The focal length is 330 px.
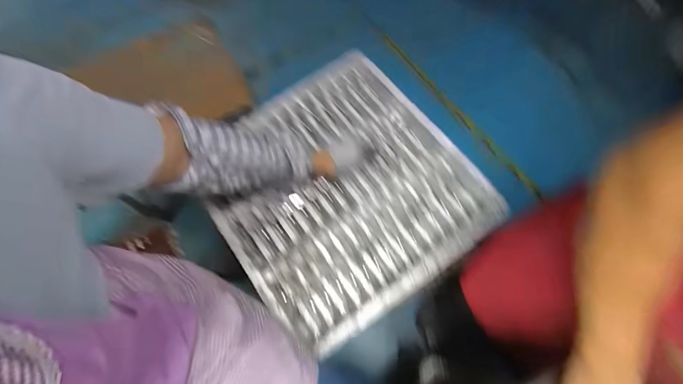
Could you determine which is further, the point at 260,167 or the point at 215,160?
the point at 260,167

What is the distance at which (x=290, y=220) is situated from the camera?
76.9 cm

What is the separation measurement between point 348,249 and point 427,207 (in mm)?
203

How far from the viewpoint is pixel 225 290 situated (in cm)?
55.5

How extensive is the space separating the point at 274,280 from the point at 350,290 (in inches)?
6.39

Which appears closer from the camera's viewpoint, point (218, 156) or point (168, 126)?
point (168, 126)

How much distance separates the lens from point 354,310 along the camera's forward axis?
0.690 metres

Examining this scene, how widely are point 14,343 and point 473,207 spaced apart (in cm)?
78.0

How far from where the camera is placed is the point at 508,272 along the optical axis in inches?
23.87

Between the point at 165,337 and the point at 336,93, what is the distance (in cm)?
64.2

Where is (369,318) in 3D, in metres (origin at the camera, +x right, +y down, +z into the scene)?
(0.056, 0.247, 0.656)

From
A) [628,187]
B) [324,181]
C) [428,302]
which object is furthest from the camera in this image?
[428,302]

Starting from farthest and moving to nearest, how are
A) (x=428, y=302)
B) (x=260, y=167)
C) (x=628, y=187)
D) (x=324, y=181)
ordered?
(x=428, y=302)
(x=324, y=181)
(x=260, y=167)
(x=628, y=187)

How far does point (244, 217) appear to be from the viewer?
76.2 centimetres

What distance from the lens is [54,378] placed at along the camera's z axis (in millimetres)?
226

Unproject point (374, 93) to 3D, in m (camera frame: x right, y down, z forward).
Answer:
(0.086, -0.255, 0.866)

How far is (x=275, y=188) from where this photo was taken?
74.6 centimetres

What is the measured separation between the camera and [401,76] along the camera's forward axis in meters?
1.755

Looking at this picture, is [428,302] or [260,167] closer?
[260,167]

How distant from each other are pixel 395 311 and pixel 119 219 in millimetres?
989

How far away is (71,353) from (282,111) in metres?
0.689

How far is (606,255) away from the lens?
309 mm

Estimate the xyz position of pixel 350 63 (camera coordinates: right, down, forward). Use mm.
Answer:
(23, -337, 877)
